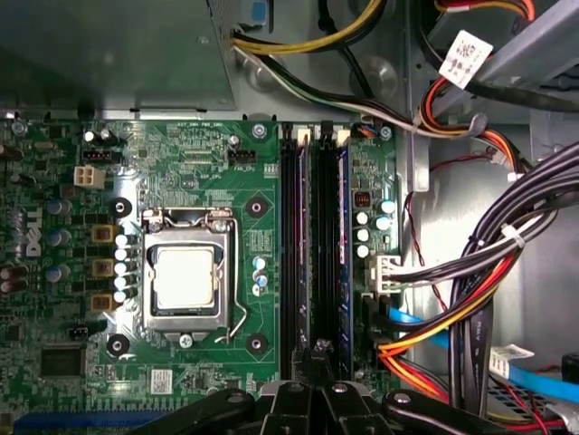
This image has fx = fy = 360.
Set the gripper width for the CPU socket near <190, 266>: how wide is it?
=> Looks like 1.9 in.
Set the gripper width for the square metal processor socket near <184, 285>: how wide is it?
=> Close to 1.2 in.
